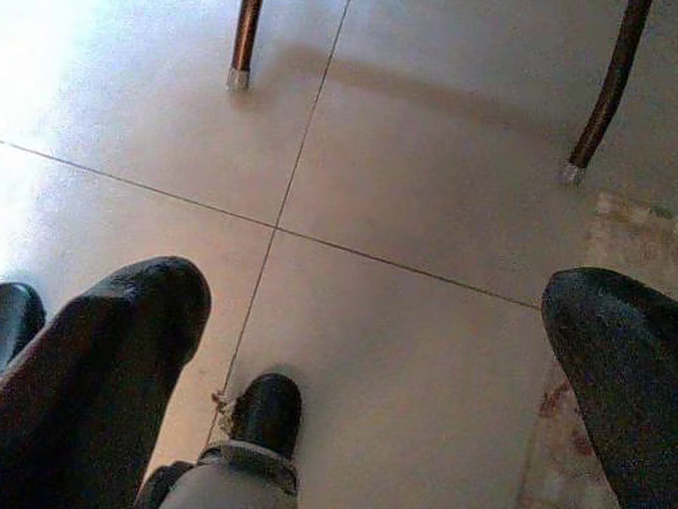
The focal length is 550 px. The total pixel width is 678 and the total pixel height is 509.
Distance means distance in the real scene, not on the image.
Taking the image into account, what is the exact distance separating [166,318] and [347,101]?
0.590 m

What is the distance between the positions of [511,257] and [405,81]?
0.800 feet

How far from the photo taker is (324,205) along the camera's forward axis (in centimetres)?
63.3

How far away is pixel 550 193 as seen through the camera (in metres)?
0.651

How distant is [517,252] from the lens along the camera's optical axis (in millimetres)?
644

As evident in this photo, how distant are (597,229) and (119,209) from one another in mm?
561

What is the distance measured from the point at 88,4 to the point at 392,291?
0.502 meters

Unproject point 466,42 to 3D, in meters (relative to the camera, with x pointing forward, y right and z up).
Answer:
(0.655, 0.154, 0.258)

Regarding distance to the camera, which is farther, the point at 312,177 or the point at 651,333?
the point at 312,177

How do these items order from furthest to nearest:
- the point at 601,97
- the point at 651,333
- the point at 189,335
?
the point at 601,97
the point at 189,335
the point at 651,333

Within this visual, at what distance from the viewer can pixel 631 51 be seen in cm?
54.9

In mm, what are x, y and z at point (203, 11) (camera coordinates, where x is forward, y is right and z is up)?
(643, -164, 294)

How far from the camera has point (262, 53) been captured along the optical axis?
0.642 metres

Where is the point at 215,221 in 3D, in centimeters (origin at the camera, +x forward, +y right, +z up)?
(62.5, -14.2, 3.8)

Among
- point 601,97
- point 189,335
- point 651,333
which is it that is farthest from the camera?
point 601,97

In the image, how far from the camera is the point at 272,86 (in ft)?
2.098

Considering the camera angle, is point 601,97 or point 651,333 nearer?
point 651,333

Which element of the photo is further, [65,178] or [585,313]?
[65,178]

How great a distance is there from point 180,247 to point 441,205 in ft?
1.003

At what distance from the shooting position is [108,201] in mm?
621

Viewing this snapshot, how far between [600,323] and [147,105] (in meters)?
0.637

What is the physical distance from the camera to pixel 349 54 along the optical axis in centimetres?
64.7

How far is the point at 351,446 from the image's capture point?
2.018 feet
